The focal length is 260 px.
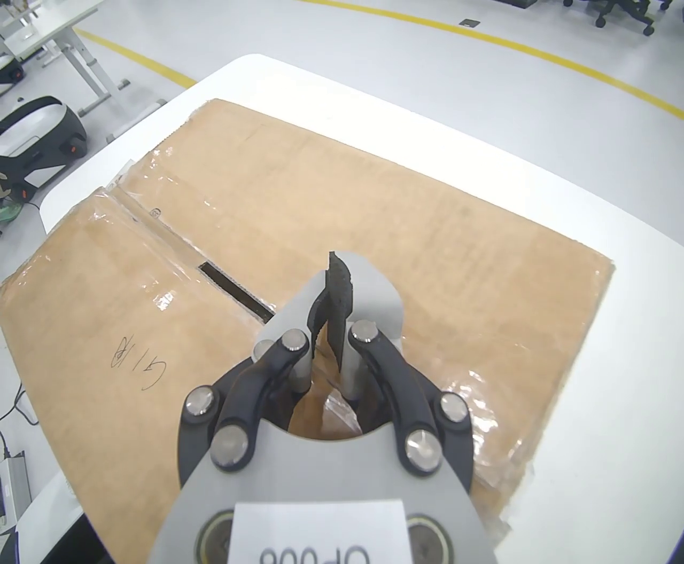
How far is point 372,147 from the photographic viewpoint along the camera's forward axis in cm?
39.6

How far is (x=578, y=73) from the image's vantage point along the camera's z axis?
127.5 centimetres

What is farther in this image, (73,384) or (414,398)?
(73,384)

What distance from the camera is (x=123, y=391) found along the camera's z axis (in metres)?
0.124

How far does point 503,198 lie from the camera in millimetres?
321

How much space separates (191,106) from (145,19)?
12.190 feet

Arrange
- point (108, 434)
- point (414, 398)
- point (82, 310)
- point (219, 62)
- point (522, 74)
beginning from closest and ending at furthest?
point (414, 398)
point (108, 434)
point (82, 310)
point (522, 74)
point (219, 62)

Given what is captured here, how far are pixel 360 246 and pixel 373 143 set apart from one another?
13.06 inches

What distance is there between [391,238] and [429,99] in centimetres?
160.2

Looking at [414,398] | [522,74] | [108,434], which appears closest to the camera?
[414,398]

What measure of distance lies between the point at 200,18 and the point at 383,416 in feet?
11.890

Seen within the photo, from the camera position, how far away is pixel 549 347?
0.099 meters

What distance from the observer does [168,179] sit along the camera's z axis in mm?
183

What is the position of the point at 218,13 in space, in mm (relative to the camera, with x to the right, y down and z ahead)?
(-1077, -2544, 2293)

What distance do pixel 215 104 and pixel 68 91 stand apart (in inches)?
120.42

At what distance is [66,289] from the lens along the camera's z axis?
15.6cm

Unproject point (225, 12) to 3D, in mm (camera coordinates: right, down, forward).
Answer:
(-1008, -2537, 2279)

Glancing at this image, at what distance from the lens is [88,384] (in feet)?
0.422

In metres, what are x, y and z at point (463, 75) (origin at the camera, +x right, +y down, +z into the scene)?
(0.765, -1.153, 1.384)

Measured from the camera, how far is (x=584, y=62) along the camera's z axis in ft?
4.305

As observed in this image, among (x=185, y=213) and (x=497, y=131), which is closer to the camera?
(x=185, y=213)

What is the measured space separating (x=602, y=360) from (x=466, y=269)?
0.805 ft

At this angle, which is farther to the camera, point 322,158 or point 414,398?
point 322,158
